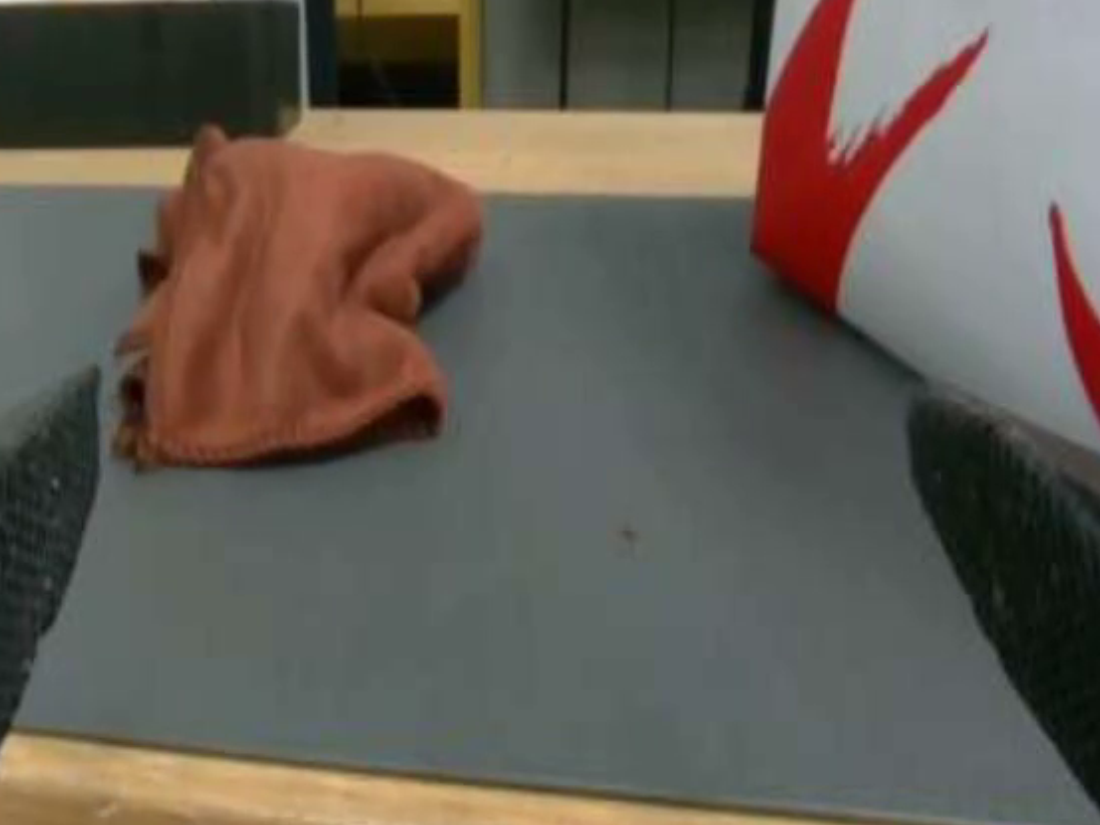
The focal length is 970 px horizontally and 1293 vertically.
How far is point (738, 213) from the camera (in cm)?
50.6
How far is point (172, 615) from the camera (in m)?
0.22
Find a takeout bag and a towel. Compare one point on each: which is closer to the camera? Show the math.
Takeout bag: pixel (1095, 78), depth ≈ 24.4 cm
Towel: pixel (295, 307), depth ≈ 30.3 cm
Compare the depths: 24.4 < 30.3
Closer to the camera: takeout bag
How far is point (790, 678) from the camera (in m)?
0.20
